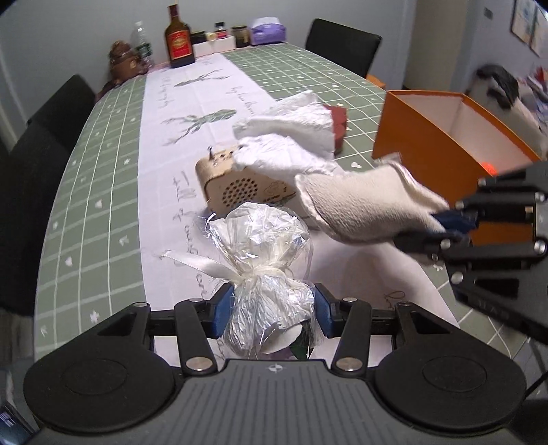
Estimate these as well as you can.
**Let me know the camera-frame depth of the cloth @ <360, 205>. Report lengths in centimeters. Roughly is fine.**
16 cm

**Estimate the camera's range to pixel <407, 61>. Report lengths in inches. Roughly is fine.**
48 in

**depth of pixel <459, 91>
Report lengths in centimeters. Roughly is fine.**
169 cm

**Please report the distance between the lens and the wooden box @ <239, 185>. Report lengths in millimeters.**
271 mm

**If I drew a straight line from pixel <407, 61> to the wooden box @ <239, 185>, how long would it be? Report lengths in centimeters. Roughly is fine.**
165 cm

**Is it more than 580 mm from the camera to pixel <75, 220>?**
no

